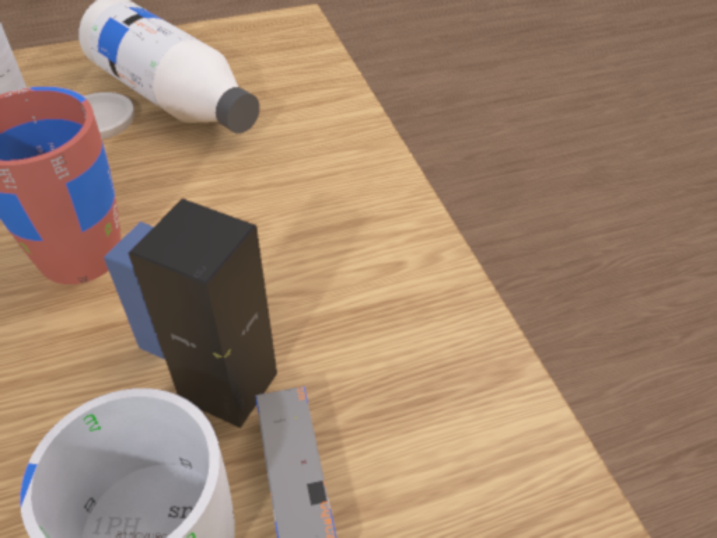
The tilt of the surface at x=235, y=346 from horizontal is 90 degrees.
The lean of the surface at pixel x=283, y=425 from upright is 90 degrees.
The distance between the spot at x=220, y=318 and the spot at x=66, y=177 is 5.2 inches.
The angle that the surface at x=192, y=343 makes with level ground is 90 degrees.
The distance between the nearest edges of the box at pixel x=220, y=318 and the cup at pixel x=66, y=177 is 3.4 inches.
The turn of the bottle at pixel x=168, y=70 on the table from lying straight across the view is 43 degrees.
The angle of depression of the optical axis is 48 degrees.
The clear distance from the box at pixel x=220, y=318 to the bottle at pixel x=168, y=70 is 6.7 inches.
